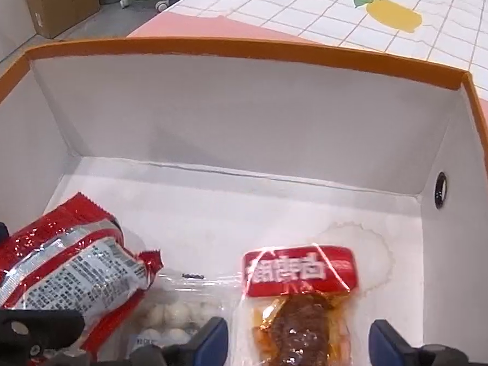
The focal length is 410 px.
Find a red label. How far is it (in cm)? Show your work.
Location: (313, 267)
Edges: (242, 273), (355, 267)
Apparent size = √((355 - 242)² + (273 - 267)²) = 113 px
Physical size ≈ 6.6 cm
Distance from the camera = focal length × physical size / apparent size = 410 × 6.6 / 113 = 23.9 cm
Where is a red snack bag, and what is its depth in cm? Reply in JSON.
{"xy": [67, 260], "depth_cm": 17.2}
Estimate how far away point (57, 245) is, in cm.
17.5
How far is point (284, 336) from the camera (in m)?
0.210
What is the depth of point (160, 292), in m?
0.237
